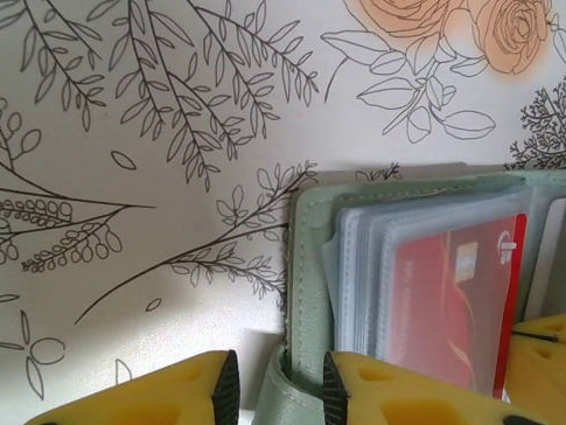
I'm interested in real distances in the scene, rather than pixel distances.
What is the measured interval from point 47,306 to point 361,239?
72 millimetres

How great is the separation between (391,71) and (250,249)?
5.7 cm

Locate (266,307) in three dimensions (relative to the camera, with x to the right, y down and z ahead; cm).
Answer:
(-0.4, 2.4, 11.8)

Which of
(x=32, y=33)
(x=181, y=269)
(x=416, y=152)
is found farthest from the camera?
(x=416, y=152)

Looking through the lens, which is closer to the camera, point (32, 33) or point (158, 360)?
point (32, 33)

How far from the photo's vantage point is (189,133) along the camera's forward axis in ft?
0.32

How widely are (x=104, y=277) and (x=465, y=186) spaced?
101 millimetres

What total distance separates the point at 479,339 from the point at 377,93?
0.08 m

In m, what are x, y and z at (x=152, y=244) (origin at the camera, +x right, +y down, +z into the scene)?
(-0.029, 0.007, 0.100)

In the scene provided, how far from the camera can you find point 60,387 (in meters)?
0.10

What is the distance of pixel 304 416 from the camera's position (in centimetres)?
11.6

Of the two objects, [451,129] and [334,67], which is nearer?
[334,67]

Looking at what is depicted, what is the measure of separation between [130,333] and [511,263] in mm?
109

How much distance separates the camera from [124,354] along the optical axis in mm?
104

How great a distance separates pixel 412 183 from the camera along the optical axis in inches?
4.98

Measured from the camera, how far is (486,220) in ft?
0.41

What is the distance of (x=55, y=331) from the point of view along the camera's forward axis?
0.315 ft

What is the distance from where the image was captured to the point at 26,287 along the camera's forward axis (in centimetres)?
9.1

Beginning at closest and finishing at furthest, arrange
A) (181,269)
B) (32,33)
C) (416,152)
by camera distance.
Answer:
1. (32,33)
2. (181,269)
3. (416,152)

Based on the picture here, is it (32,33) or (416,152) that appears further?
(416,152)

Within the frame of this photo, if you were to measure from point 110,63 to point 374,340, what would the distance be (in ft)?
0.29

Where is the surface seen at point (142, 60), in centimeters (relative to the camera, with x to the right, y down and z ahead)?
(-2.8, -3.1, 9.0)

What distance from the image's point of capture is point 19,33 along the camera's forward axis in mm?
80
